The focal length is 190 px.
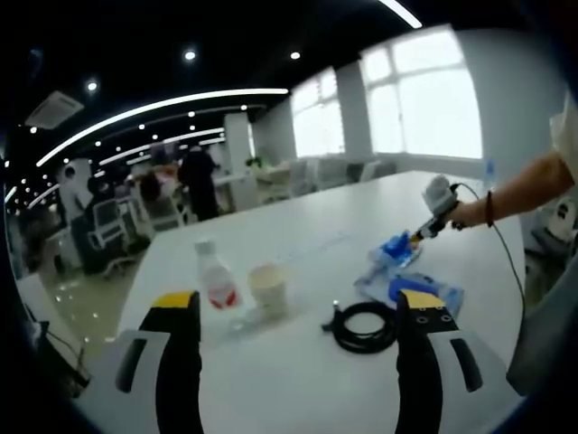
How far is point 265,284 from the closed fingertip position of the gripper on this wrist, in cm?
19.4

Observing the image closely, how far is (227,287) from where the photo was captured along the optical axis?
0.853 feet

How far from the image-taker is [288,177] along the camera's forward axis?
2919mm

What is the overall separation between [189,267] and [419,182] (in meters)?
1.526

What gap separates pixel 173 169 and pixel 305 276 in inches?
84.06

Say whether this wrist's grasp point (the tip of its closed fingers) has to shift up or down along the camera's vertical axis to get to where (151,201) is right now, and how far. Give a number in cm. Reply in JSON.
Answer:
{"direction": "up", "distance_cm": 17.3}

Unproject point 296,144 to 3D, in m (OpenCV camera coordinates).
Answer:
(-0.011, -1.687, 4.569)

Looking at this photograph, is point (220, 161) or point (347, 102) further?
point (220, 161)

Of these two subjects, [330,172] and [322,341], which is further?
[330,172]

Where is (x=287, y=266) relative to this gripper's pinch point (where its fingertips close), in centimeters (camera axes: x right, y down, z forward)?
(-2.2, 8.7, 35.3)

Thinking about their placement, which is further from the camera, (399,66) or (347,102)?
(347,102)

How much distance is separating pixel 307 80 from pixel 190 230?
13.410 ft

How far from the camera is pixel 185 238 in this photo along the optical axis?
0.736 meters

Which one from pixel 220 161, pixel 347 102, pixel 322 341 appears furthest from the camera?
pixel 220 161

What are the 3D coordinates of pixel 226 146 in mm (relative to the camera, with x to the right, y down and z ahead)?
(-2177, -2002, 5381)

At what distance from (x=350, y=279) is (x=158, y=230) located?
234.8 centimetres

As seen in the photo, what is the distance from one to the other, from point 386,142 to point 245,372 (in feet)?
9.809

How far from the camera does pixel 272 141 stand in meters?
5.622

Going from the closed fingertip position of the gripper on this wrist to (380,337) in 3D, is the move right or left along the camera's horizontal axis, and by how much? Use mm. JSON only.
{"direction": "right", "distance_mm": 127}

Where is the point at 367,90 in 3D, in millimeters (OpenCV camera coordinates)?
(1100, -1904, 2437)

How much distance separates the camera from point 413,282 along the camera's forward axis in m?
0.319

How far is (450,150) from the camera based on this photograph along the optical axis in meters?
1.690

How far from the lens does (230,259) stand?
0.532m

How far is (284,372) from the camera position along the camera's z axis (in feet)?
0.653

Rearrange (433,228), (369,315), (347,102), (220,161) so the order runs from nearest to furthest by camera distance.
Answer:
1. (369,315)
2. (433,228)
3. (347,102)
4. (220,161)

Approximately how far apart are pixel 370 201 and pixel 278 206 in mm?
486

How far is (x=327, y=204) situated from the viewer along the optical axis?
37.83 inches
